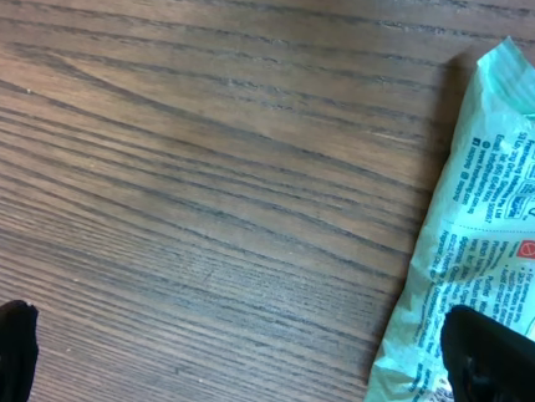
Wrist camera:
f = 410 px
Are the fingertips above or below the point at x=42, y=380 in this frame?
Above
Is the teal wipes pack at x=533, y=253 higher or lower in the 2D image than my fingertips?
Higher
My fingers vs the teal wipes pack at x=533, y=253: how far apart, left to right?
Right 7.1cm
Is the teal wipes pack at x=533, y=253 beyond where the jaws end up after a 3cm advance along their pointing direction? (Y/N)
N
